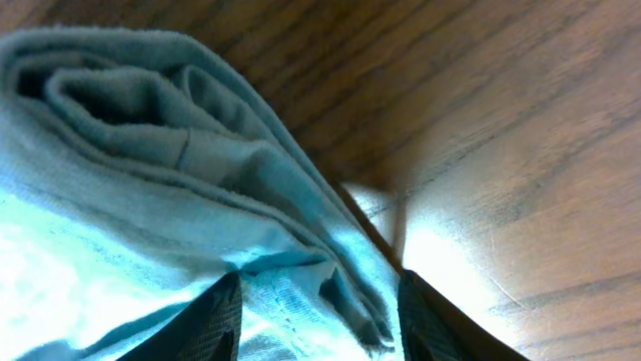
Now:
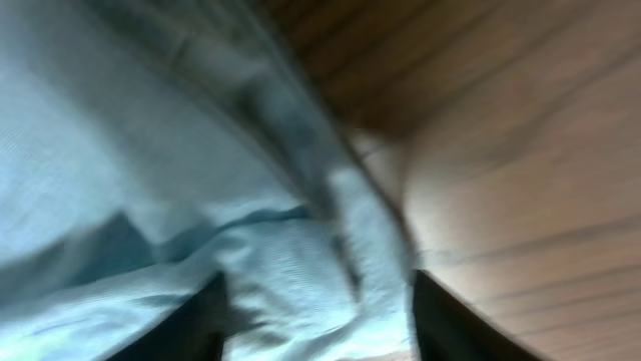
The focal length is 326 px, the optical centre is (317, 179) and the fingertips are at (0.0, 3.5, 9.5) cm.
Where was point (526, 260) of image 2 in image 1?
[539, 312]
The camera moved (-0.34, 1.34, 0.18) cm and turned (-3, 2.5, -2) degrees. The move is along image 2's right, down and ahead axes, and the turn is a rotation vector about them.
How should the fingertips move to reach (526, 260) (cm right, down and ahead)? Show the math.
Same point in image 1: (539, 312)
Lens distortion: small
With the camera's turn undone = (539, 312) rotated by (3, -2.5, 2) degrees = (510, 296)
Parallax in y = 296 - 260 = 36 px
Pixels from centre = 296 - 179 = 117 px
Depth = (focal length * move down - pixels from centre * move ahead) / parallax = (326 * 1.34 - 117 * 0.18) / 36 = (436.84 - 21.06) / 36 = 415.78 / 36 = 11.5 cm
Right of the camera = (x - centre x) * depth / focal length = (526 - 317) * 11.5 / 326 = 7.4 cm
Down from the camera = (y - centre y) * depth / focal length = (260 - 179) * 11.5 / 326 = 2.9 cm
Offset = (right, down, depth) - fingertips = (7.4, 2.9, 11.5) - (0.0, 3.5, 9.5) = (7.4, -0.6, 2.0) cm
Would the fingertips close on that exact spot? no
